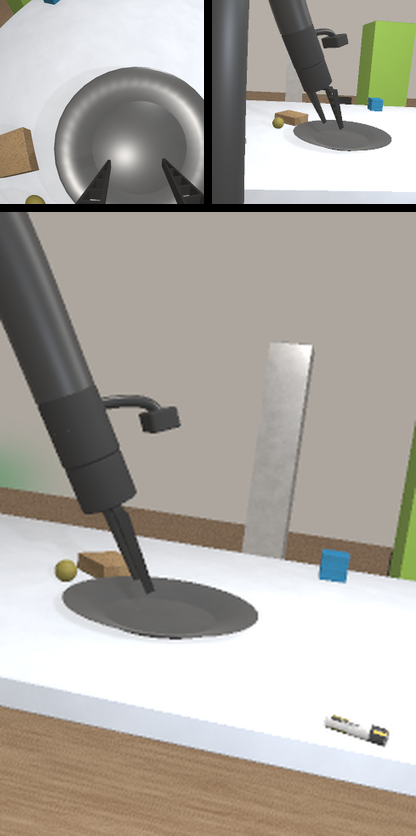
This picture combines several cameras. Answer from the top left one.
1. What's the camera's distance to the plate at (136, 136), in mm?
It's 205 mm away.
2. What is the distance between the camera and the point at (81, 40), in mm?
Its depth is about 280 mm.
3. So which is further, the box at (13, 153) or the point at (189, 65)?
The point at (189, 65) sits farther back.
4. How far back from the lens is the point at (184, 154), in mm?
It's roughly 187 mm from the lens.
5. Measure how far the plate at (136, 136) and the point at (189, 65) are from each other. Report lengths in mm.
Around 157 mm.
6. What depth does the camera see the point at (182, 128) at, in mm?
The camera is 200 mm from the point at (182, 128).
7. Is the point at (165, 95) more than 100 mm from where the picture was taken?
yep
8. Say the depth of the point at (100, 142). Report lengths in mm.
Approximately 207 mm.
